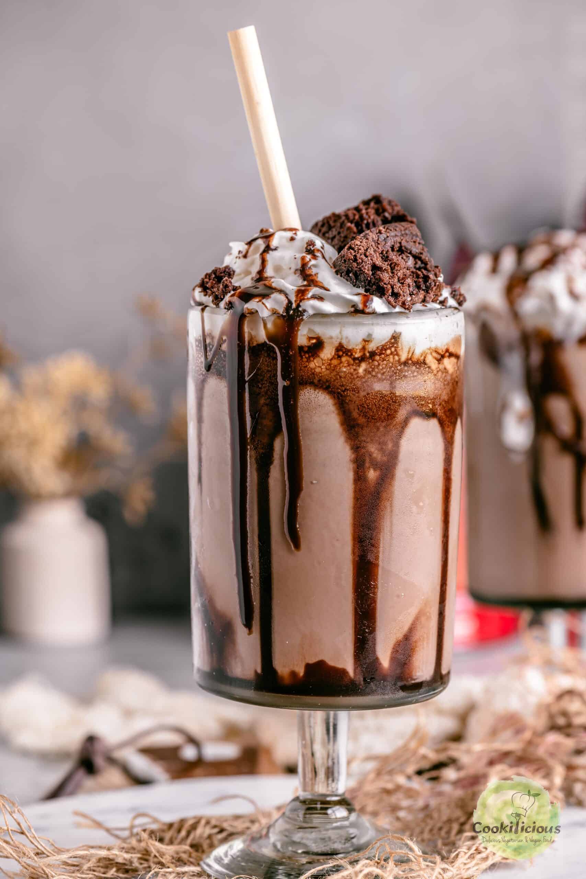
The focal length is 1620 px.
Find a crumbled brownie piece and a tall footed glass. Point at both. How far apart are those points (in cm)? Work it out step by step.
Crumbled brownie piece: pixel (391, 265), depth ~ 47.4 cm
Tall footed glass: pixel (324, 536), depth ~ 46.9 cm
Difference across the image ~ 8.1 cm
Depth difference = 47.4 - 46.9 = 0.5 cm
Distance = sqrt(difference across the image**2 + depth difference**2) = sqrt(8.1**2 + 0.5**2) = 8.1 cm
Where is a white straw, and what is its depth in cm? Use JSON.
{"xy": [263, 127], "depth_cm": 49.6}
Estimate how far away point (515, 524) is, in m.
0.71
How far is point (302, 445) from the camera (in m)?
0.47
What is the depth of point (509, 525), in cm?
71.3
